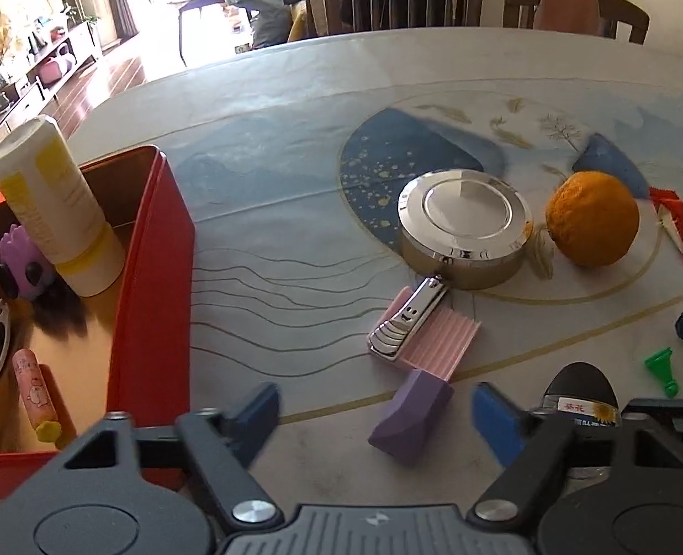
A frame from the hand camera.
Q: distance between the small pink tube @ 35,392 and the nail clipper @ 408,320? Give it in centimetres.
19.8 centimetres
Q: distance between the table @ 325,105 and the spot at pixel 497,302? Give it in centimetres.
24.6 centimetres
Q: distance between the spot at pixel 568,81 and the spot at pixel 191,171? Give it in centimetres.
40.3 centimetres
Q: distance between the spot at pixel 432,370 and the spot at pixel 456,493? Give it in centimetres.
5.5 centimetres
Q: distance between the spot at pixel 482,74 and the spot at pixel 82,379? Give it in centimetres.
44.0 centimetres
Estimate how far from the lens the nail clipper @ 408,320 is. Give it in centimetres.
18.9 centimetres
